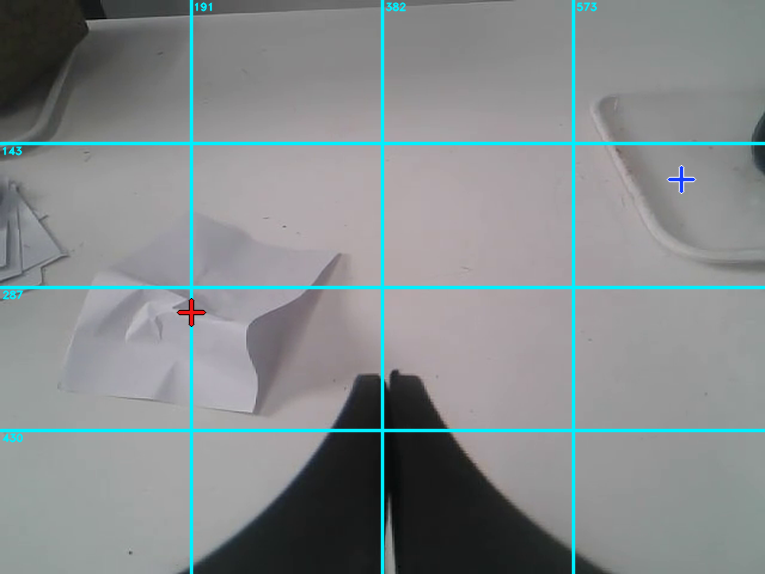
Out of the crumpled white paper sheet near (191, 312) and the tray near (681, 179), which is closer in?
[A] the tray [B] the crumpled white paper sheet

B

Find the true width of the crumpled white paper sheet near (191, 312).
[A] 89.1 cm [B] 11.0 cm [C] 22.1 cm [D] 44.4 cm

B

